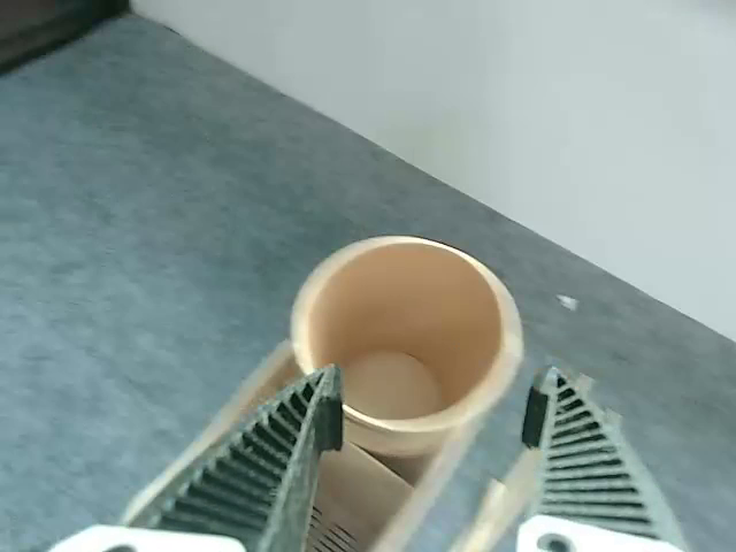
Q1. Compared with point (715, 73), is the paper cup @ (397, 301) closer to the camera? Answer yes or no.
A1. Yes

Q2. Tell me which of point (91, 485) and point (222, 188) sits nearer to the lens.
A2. It looks like point (91, 485) is nearer.

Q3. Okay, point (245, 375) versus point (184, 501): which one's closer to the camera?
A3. Point (184, 501) sits closer.

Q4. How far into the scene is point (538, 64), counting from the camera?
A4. I'd estimate 34.8 centimeters.

